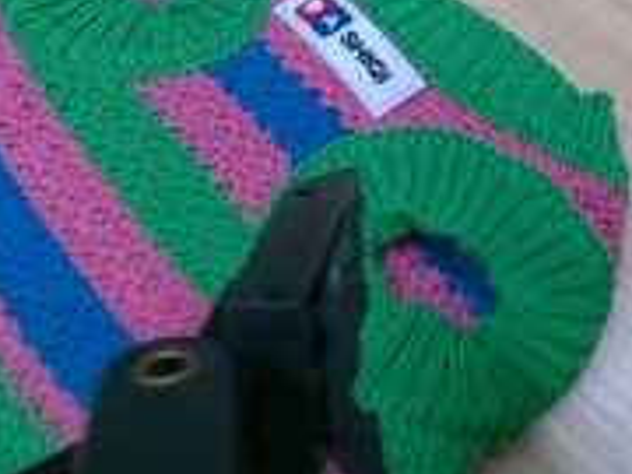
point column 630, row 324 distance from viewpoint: 5.6in
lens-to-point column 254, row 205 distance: 6.2in
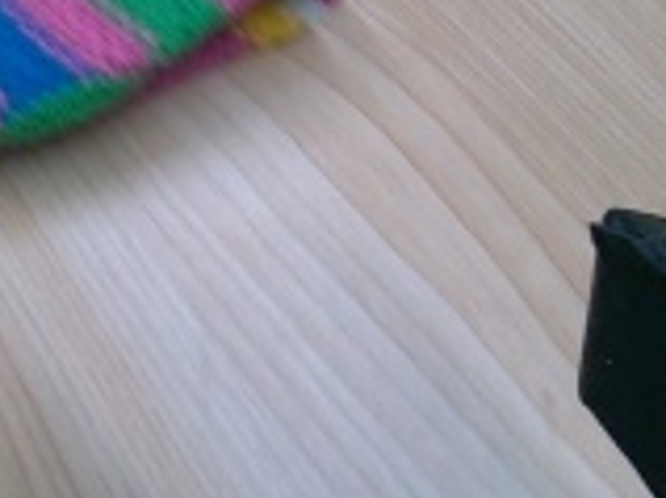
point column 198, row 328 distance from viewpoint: 6.6in
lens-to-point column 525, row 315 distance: 7.7in
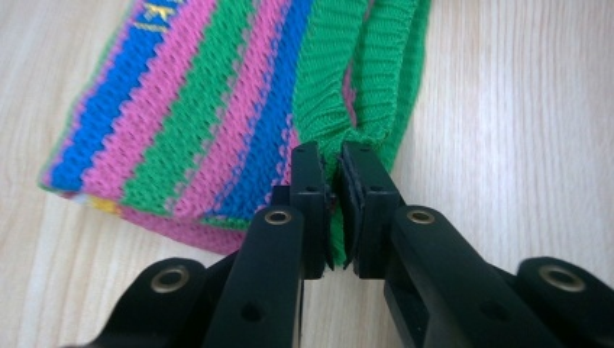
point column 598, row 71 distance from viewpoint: 4.4in
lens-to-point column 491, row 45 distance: 4.9in
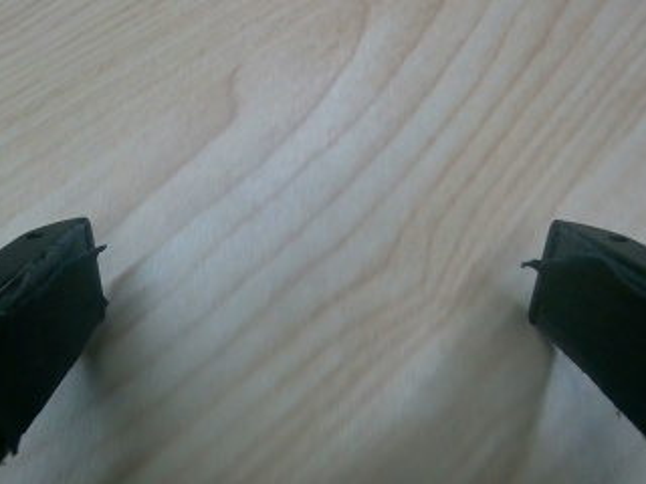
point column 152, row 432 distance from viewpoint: 3.3in
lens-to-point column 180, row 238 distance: 3.9in
